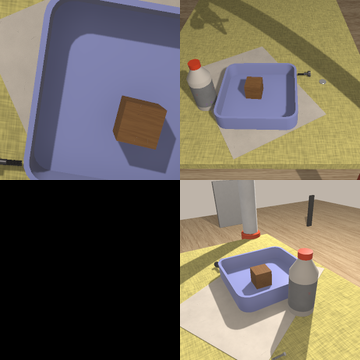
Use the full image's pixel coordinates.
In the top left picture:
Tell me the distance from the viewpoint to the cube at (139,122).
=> 39.0 cm
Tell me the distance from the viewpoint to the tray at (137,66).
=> 42.9 cm
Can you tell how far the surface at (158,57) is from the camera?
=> 42.8 cm
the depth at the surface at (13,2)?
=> 42.0 cm
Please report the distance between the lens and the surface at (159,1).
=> 42.3 cm
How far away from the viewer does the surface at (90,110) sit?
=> 43.4 cm
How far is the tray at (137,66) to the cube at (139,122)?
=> 7.5 cm
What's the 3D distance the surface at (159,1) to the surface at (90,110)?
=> 15.1 cm
